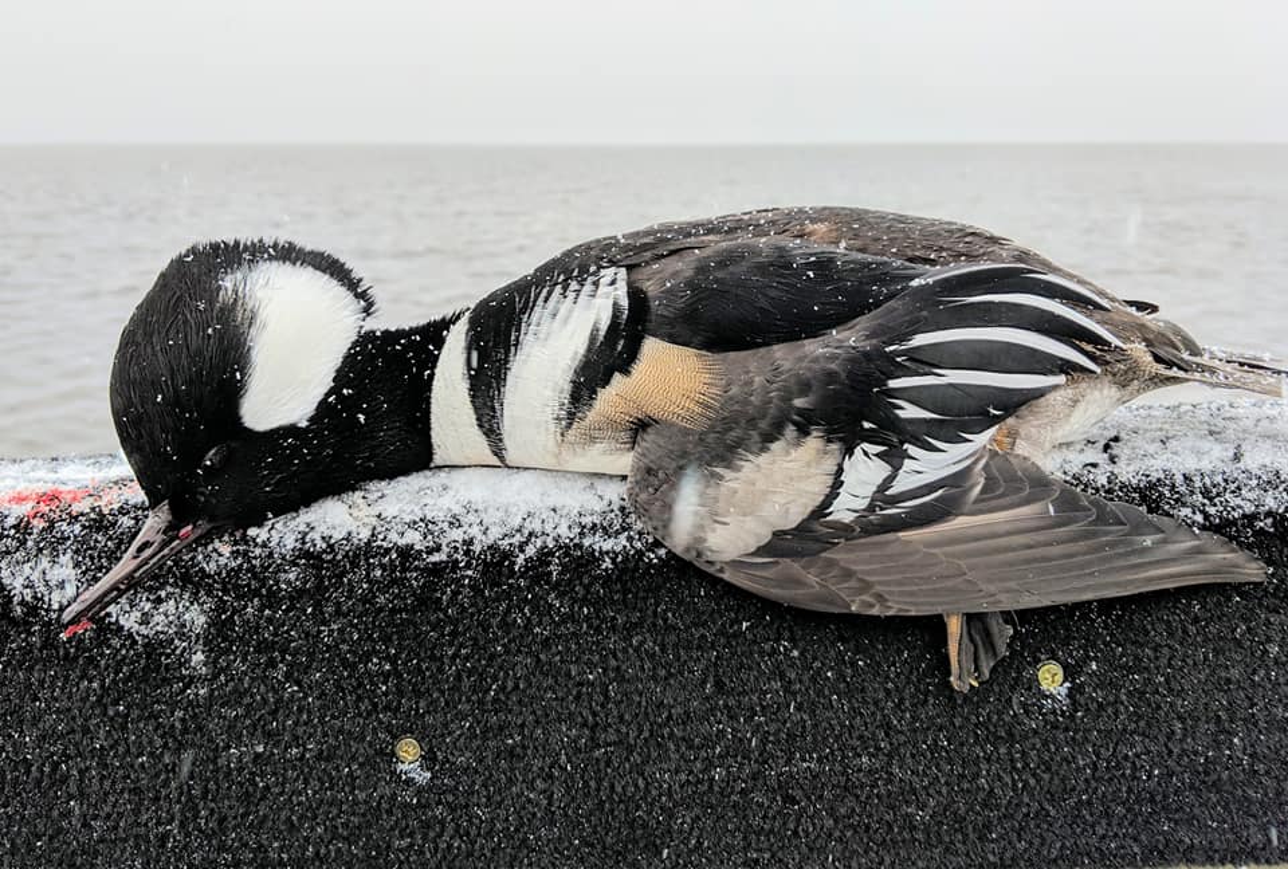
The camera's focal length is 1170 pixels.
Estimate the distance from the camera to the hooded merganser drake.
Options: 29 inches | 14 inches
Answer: 14 inches
